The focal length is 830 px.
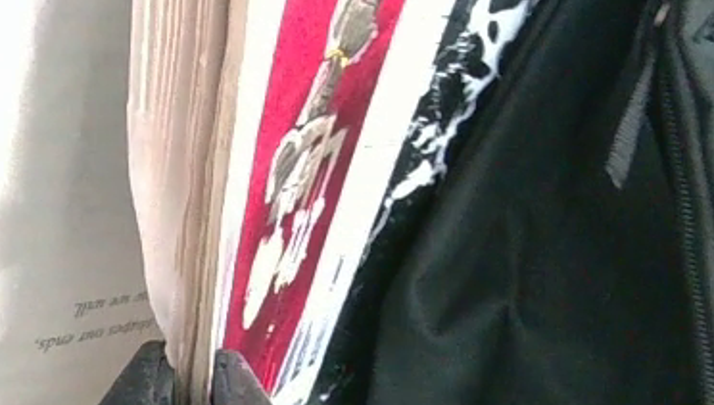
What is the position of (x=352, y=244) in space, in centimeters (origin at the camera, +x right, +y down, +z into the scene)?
(-0.2, 1.2, 24.4)

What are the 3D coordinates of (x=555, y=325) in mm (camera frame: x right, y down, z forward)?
(61, 39, 274)

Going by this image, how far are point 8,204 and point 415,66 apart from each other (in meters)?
0.116

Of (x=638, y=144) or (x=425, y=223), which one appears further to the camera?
(x=425, y=223)

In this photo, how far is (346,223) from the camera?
229 millimetres

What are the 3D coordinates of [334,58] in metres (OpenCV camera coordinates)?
(-0.005, -0.030, 0.180)

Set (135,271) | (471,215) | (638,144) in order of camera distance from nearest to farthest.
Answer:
(135,271), (638,144), (471,215)

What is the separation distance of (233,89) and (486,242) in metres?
0.160

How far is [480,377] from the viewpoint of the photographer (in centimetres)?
28.7

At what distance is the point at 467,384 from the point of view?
0.288 meters

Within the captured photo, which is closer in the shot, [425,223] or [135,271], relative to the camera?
[135,271]

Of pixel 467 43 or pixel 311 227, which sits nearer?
pixel 311 227

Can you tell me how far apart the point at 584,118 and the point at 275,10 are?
5.65 inches

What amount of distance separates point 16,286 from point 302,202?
6.7 centimetres

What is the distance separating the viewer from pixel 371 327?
0.997 feet

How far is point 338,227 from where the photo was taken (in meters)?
0.222

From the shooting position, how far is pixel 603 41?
265 mm

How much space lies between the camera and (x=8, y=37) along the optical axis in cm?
14.3

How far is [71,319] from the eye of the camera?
0.190 metres

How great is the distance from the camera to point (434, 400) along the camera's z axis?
0.293 metres

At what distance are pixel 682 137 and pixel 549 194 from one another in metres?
0.049

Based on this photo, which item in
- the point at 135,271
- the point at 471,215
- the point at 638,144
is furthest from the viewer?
the point at 471,215
